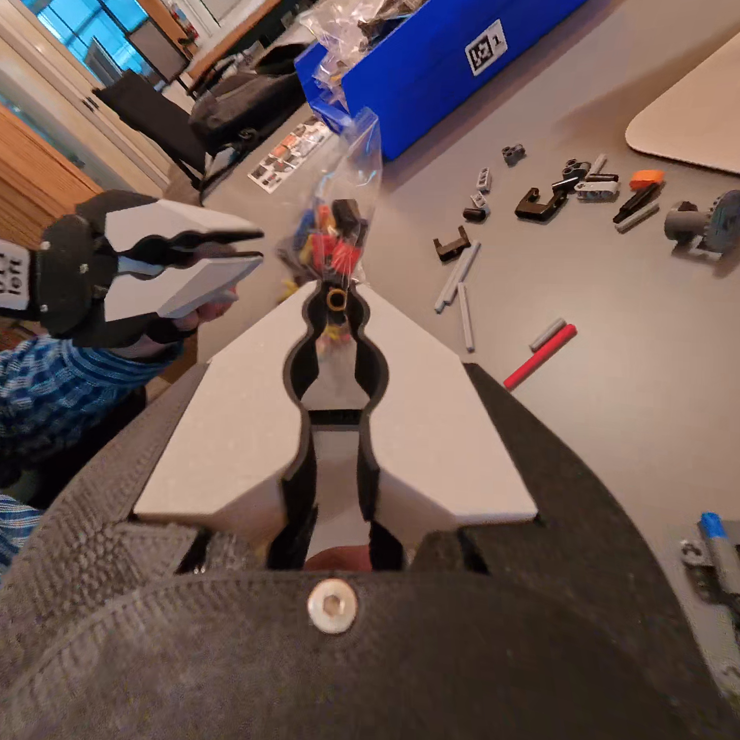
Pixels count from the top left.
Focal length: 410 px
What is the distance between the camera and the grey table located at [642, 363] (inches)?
About 8.0 in
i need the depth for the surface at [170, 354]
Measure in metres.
About 0.345 m
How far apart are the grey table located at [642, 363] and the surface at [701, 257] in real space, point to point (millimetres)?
About 65 mm
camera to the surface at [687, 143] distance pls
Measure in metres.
About 0.244 m
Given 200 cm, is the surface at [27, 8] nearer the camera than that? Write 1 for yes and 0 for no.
0
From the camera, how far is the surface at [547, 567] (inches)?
About 2.5 in
